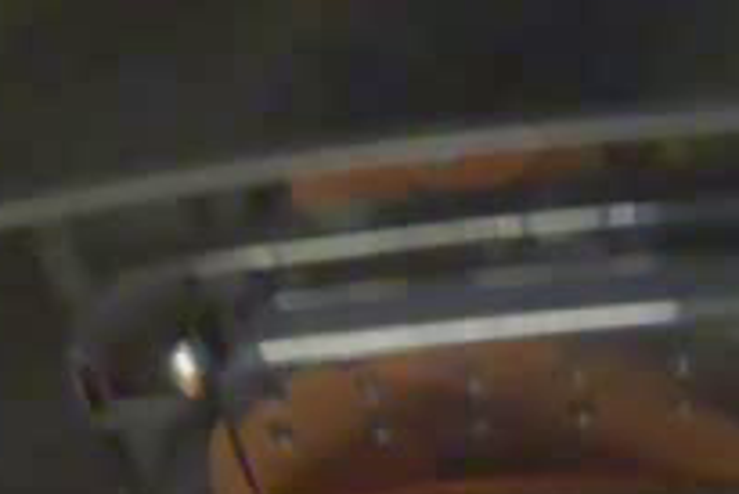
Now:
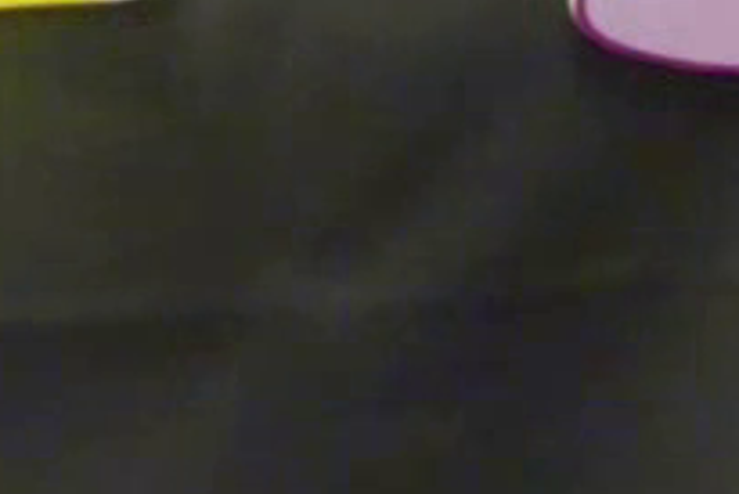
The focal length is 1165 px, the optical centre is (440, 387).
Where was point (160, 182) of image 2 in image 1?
out of view
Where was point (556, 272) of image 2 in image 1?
out of view
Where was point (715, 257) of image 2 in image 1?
out of view
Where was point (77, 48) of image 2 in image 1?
out of view
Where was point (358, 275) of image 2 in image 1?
out of view
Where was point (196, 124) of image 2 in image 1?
out of view
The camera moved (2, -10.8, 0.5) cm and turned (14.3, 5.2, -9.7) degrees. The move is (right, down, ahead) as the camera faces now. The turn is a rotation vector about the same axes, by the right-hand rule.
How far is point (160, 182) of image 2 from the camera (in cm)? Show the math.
In image 1: out of view, so can't triangulate
Depth by eye ≈ 54.0 cm
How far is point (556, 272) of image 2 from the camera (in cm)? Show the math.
In image 1: out of view, so can't triangulate
Depth by eye ≈ 59.6 cm
